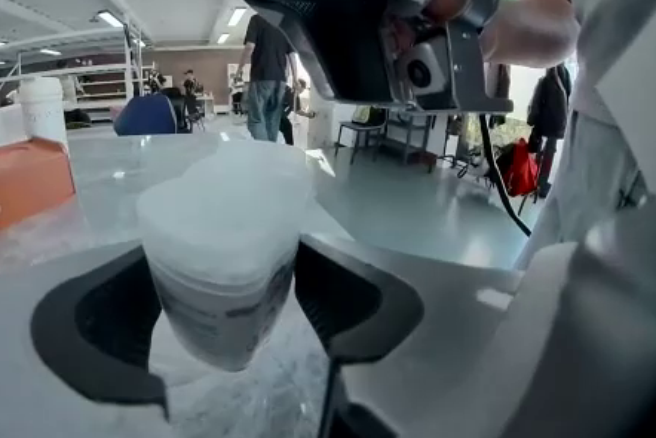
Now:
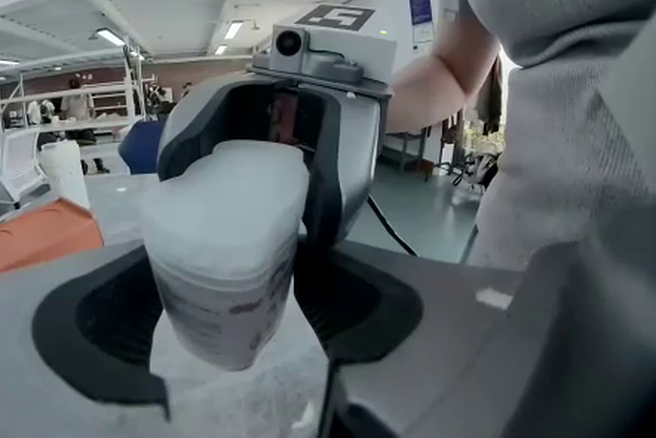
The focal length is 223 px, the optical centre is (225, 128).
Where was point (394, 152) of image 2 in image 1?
[396, 143]
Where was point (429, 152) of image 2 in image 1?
[433, 143]
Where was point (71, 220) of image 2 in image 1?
[38, 154]
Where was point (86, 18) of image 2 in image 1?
[88, 0]
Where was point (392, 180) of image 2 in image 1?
[394, 172]
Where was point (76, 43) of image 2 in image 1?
[76, 25]
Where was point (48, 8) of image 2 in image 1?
out of view
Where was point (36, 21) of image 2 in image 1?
[36, 2]
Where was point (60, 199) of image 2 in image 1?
[32, 138]
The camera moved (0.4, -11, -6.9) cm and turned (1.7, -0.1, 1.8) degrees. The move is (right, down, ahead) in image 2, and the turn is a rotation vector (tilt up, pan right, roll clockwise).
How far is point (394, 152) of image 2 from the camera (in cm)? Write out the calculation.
Same point in image 1: (396, 143)
Lens distortion: too large to triangulate
Depth by eye ≈ 242.1 cm
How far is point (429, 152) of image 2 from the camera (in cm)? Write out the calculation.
Same point in image 1: (433, 143)
Lens distortion: too large to triangulate
Depth by eye ≈ 205.7 cm
